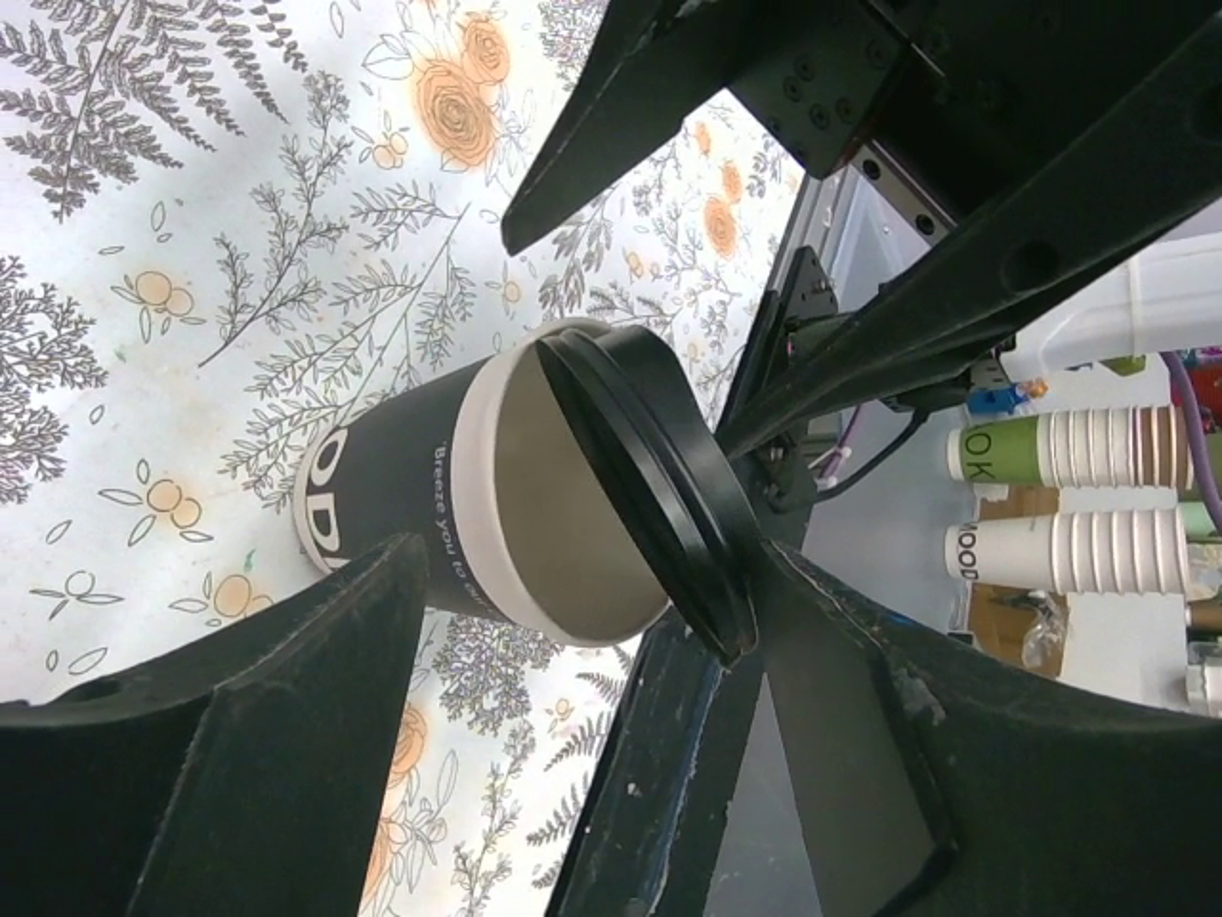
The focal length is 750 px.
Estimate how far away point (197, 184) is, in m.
0.230
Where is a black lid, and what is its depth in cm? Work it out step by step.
Location: (652, 449)
Edges: (595, 339), (753, 644)
Span in the image = √((753 − 595)² + (644 − 339)²) = 343 px
Real span ≈ 7.1 cm
Distance = focal length × real span ÷ span in the image = 750 × 7.1 ÷ 343 = 15.5 cm
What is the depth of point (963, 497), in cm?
92.5
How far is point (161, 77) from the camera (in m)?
0.224
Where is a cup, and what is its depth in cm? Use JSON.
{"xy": [468, 459], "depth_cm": 16.9}
